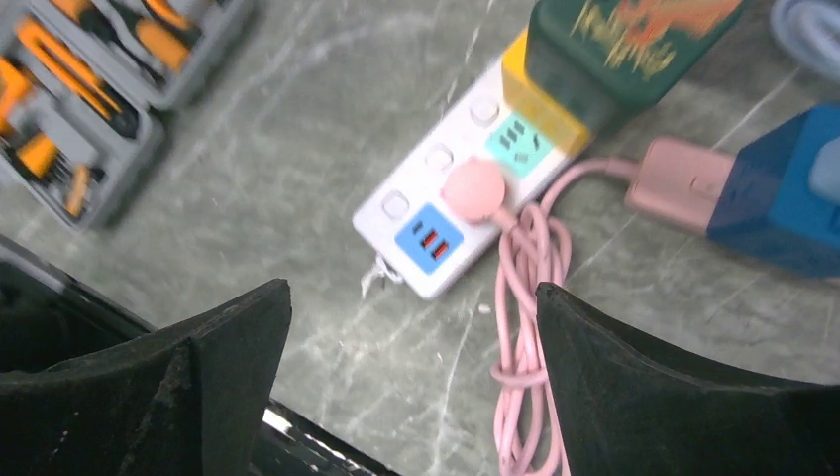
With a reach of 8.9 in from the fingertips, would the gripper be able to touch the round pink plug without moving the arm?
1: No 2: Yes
2
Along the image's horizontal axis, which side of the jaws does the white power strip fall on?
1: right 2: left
1
